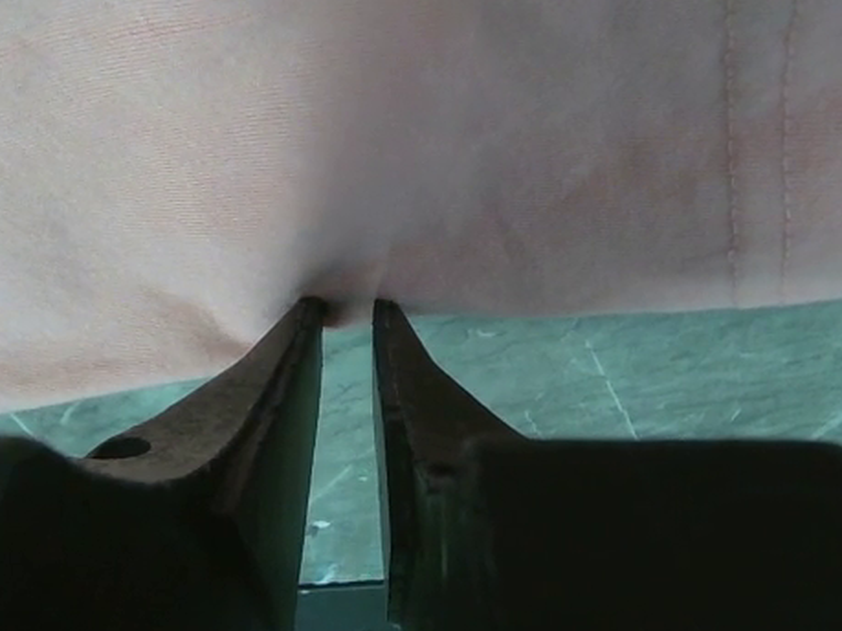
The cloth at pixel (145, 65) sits 105 millimeters from the camera.
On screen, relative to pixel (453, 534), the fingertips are higher.
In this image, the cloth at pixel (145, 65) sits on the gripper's left.
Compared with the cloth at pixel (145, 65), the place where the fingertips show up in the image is lower.
